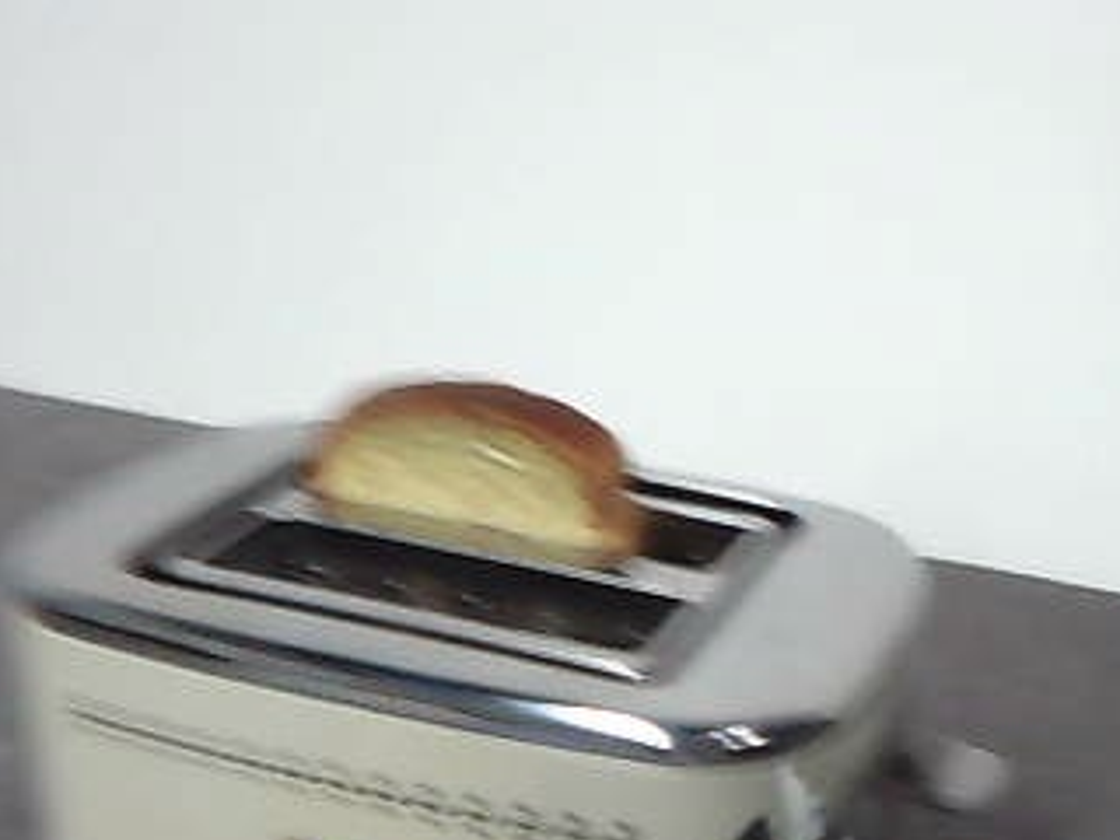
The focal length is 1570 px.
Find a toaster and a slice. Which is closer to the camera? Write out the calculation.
Toaster: pixel (404, 771), depth ≈ 40.2 cm
Slice: pixel (474, 467), depth ≈ 45.6 cm
Comparison: 40.2 < 45.6
Answer: toaster
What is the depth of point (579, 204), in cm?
84.1
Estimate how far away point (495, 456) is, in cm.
45.5
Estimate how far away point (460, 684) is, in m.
0.40
